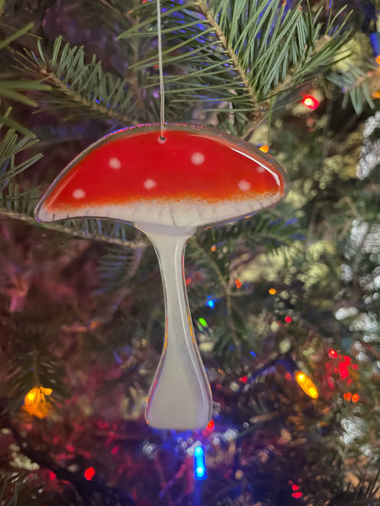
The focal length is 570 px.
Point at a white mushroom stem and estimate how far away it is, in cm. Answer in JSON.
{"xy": [179, 346], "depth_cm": 20.3}
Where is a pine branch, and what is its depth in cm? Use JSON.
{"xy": [80, 83], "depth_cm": 20.2}
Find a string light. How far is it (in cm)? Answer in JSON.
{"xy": [199, 464], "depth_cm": 27.9}
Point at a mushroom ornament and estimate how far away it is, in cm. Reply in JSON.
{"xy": [170, 220], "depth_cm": 19.8}
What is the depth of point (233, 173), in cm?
19.2
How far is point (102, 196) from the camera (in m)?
0.195
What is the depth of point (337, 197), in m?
0.284
